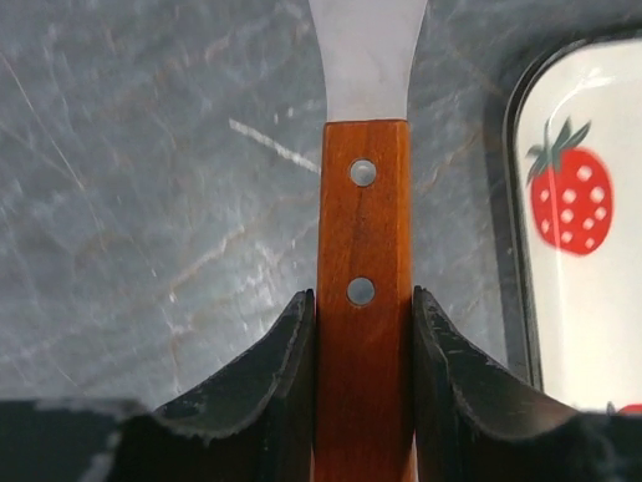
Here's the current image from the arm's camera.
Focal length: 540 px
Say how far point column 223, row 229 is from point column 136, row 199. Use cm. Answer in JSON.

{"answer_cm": 4.2}

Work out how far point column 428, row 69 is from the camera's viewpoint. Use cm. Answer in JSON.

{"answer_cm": 24.1}

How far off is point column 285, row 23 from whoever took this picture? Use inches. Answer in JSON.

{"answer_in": 9.5}

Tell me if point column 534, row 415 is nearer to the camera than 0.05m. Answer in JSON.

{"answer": false}

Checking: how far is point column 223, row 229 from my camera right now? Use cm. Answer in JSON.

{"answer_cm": 25.7}

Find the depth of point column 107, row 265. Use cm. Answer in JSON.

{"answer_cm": 26.2}

